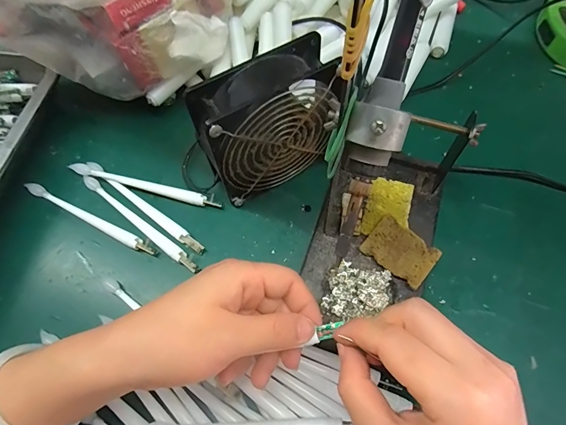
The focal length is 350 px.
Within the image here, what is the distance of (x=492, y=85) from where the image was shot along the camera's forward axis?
1.258 feet

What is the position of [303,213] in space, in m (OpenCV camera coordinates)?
(0.019, 0.001, 0.334)

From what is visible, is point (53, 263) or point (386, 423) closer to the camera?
point (386, 423)

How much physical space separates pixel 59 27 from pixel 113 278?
218mm

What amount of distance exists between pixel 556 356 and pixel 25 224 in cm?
47.9

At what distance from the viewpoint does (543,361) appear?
27.1cm

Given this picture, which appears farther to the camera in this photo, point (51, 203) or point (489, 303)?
point (51, 203)

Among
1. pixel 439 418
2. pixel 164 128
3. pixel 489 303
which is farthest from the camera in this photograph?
pixel 164 128

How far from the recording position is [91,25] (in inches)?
11.58

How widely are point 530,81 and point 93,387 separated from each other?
0.477 m

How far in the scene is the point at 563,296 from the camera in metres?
0.290

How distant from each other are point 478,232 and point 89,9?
37.7cm

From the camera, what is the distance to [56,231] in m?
0.340

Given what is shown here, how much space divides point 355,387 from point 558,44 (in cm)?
42.1

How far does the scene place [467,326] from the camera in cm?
28.4

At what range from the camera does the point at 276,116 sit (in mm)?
261

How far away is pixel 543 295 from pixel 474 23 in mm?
323

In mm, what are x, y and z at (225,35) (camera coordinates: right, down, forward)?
(-57, -176, 348)

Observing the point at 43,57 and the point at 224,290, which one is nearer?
the point at 224,290

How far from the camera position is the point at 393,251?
29.2 cm

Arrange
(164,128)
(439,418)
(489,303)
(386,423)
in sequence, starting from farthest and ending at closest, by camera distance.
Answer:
(164,128) > (489,303) > (386,423) > (439,418)

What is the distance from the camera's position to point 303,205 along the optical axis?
1.099 feet

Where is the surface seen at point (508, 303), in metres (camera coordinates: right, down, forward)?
(0.188, 0.075, 0.292)
